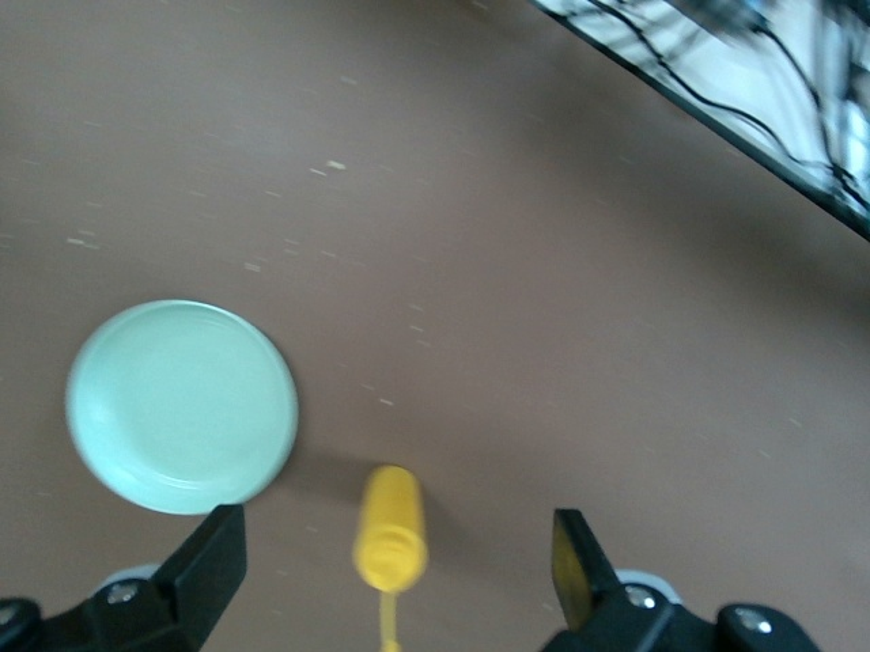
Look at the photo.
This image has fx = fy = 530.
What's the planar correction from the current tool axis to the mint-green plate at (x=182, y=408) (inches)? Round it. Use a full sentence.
To center the mint-green plate at (x=182, y=408) on the tool axis, the gripper moves 9 in to the left and 2 in down.
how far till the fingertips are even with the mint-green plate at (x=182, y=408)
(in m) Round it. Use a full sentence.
The forward distance from the fingertips along the approach axis to the mint-green plate at (x=182, y=408) is 0.33 m.
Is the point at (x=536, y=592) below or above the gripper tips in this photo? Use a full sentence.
In the photo, the point at (x=536, y=592) is below the gripper tips.
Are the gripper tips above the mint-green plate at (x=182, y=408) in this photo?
No.
